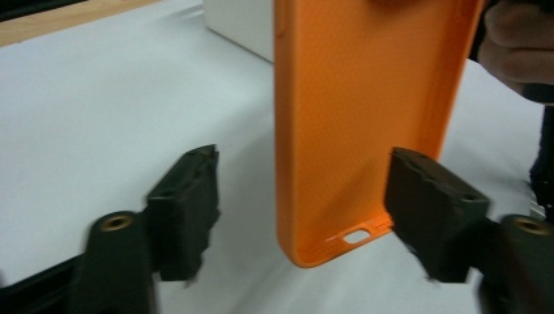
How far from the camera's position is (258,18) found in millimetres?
304

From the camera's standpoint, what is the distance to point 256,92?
300 mm

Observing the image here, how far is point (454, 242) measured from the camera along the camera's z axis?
7.2 centimetres

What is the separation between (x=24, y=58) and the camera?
0.287 m

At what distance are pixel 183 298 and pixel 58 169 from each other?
140 mm

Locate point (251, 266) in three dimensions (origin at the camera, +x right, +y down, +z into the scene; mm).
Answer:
(-17, 71, 186)

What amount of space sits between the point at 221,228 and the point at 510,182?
272 millimetres

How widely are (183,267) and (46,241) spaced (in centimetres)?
16.6

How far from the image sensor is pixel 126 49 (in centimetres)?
31.9

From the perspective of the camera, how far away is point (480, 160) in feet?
0.926

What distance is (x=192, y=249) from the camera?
0.236 ft

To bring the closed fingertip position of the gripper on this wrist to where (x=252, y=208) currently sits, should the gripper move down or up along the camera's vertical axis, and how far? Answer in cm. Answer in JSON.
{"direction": "down", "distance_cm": 3.1}

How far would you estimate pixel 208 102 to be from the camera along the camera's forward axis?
0.281 metres

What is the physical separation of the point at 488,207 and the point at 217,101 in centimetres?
25.1

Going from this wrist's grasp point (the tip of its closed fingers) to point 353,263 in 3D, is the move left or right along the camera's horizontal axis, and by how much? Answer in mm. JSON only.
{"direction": "right", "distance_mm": 43}

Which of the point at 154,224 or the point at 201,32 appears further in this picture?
the point at 201,32

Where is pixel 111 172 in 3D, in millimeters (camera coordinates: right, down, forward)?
(-127, 11, 216)

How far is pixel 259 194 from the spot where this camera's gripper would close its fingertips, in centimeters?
11.3

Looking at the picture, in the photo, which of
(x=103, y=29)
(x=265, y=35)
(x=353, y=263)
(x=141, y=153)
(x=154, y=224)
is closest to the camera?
(x=154, y=224)

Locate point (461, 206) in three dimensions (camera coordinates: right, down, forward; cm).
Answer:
(4.5, 1.2, 6.9)

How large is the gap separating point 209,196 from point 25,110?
25.9 centimetres

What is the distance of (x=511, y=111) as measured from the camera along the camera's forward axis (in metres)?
0.346

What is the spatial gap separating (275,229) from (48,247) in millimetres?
144

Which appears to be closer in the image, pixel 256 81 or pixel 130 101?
pixel 130 101

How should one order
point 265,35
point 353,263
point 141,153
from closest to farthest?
point 353,263 < point 141,153 < point 265,35

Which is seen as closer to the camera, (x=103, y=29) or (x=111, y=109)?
(x=111, y=109)

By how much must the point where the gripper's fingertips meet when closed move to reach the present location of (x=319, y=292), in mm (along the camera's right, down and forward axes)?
(18, 79, 68)
